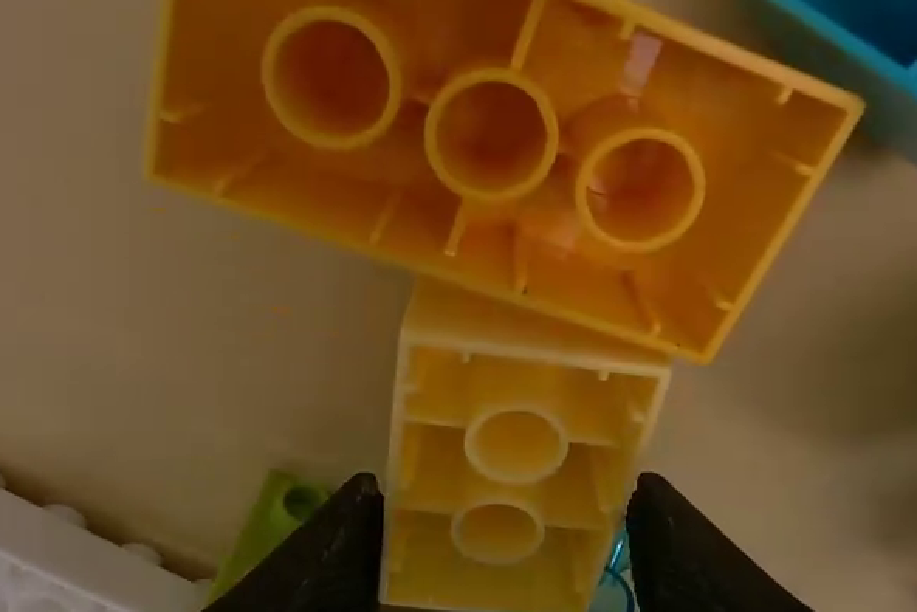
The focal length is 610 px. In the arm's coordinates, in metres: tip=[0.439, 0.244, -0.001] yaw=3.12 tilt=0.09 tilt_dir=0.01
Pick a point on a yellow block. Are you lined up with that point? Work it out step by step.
Yellow block: pixel (513, 485)
Going straight down, the gripper lands at: (504, 507)
Error right in the image ≈ 0.002 m
Error up in the image ≈ 0.012 m
Image right, in the arm's axes = (cos(yaw), sin(yaw)) = (cos(3.12), sin(3.12)) = (-1.000, 0.022)
Image up, in the arm's axes = (-sin(yaw), cos(yaw)) = (-0.022, -1.000)
Move = error right · image right + error up · image up = 0.002 · (-1.000, 0.022) + 0.012 · (-0.022, -1.000) = (-0.002, -0.012) m
Goal = tip + move = (0.439, 0.244) + (-0.002, -0.012) = (0.437, 0.232) m
Length of the move = √((-0.002)² + (-0.012)²) = 0.012 m
Lined up (within 0.02 m)? 0.012 < 0.02, so yes
